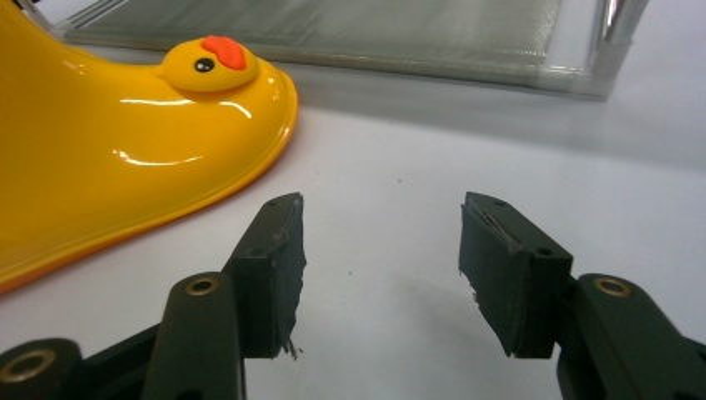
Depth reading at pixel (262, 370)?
0.127 meters
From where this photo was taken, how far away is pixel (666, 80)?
0.177 meters
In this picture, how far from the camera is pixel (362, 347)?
0.126 meters
